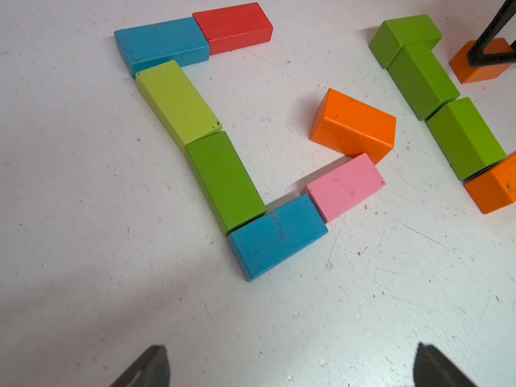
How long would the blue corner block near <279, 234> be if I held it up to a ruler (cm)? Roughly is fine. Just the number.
6

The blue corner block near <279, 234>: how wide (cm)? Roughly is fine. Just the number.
3

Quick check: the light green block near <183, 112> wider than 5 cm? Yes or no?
No

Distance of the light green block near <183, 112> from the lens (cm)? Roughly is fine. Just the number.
21

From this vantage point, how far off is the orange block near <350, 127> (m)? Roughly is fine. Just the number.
0.23

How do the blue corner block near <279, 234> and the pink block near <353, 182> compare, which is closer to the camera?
blue corner block

